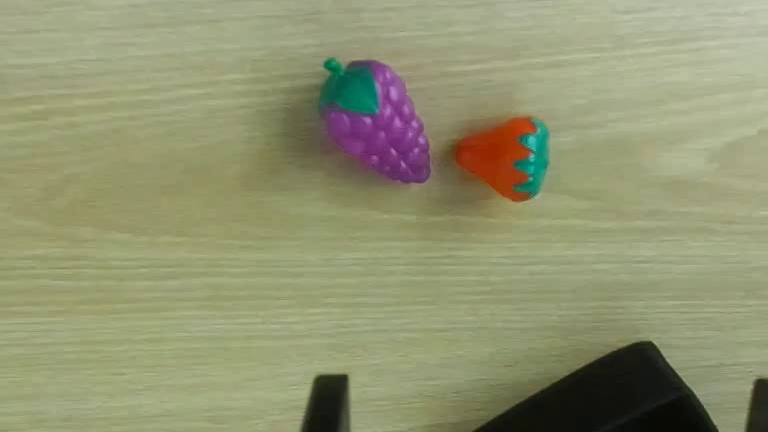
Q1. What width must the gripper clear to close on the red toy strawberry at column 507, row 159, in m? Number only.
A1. 0.053

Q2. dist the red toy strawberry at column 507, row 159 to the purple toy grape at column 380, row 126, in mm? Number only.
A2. 70

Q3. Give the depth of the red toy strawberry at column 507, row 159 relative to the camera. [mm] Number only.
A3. 386

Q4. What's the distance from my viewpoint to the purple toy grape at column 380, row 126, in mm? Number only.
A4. 368

